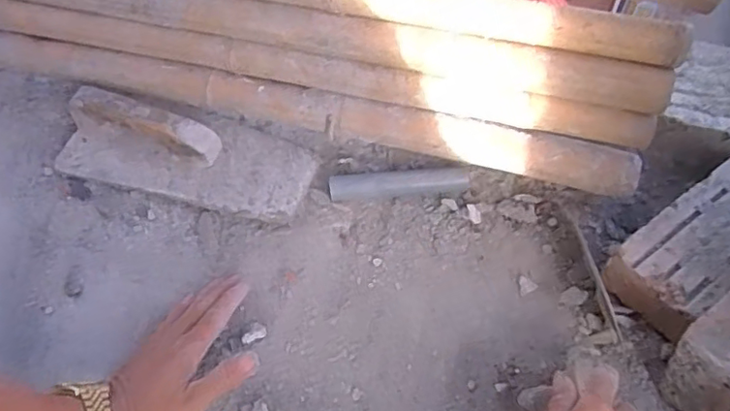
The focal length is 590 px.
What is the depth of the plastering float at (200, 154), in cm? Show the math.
Opposite edges: (68, 109), (316, 170)
Actual size ≈ 27.8 cm
Size in the image = √((316 - 68)² + (170 - 109)²) = 255 px
Depth = focal length · actual size / size in the image = 590 · 27.8 / 255 = 64.3 cm
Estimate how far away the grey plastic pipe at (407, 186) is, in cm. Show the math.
Opposite edges: (328, 190), (469, 179)
Actual size ≈ 15.2 cm
Size in the image = √((469 - 328)² + (190 - 179)²) = 141 px
Depth = focal length · actual size / size in the image = 590 · 15.2 / 141 = 63.6 cm
